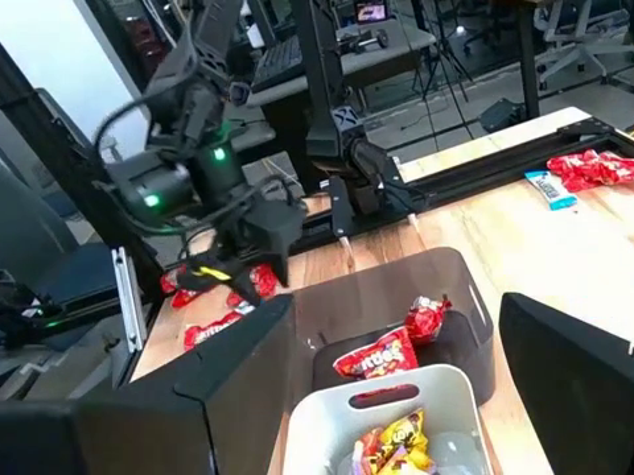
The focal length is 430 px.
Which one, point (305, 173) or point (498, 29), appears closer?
point (305, 173)

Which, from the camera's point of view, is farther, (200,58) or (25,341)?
(25,341)

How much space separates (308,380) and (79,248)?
70.73 inches

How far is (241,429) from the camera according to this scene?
73 mm

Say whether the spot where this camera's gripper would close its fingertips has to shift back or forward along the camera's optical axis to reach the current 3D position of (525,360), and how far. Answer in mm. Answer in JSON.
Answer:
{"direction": "back", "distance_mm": 20}

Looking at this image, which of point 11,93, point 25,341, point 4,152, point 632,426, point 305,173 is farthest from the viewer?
point 4,152

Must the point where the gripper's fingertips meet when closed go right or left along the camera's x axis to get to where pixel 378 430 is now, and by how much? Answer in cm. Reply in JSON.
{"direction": "right", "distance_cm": 2.8}

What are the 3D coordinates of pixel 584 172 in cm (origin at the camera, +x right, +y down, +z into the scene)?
(36.4, -8.9, 54.4)

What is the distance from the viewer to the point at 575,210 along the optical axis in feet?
1.68

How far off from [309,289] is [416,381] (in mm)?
162

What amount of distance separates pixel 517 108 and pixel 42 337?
2662 mm

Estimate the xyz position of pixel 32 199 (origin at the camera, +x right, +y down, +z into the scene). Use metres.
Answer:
(-1.134, -0.151, 1.835)

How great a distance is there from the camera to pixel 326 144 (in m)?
0.57

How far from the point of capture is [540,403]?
8.2 centimetres

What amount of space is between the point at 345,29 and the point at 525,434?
1190mm

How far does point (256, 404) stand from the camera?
7.9cm

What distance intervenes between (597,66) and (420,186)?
2.98m

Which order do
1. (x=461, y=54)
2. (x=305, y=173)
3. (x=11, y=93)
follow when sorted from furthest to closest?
(x=461, y=54)
(x=305, y=173)
(x=11, y=93)

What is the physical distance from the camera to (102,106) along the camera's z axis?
3310 millimetres

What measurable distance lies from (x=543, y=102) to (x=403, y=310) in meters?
2.88

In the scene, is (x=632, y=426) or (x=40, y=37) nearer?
(x=632, y=426)

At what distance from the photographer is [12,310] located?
735 millimetres

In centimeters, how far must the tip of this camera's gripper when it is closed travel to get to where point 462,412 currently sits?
25.1

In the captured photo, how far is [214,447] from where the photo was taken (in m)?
0.06

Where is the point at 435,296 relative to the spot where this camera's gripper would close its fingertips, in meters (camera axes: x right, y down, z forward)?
(0.108, 0.046, 0.350)

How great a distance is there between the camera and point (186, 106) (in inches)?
16.61

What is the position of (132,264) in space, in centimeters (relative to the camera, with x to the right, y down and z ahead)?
(-27.3, 4.0, 67.1)
